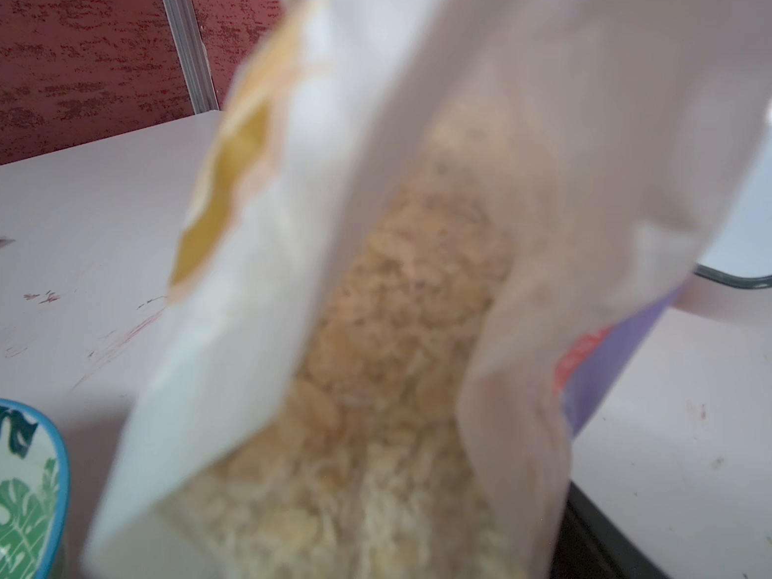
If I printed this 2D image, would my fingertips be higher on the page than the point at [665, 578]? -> Yes.
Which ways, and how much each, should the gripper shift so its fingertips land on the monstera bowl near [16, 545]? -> 12.9 cm left; 3.9 cm down; 0.1 cm back.
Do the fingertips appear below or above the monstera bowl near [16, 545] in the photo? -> Above.
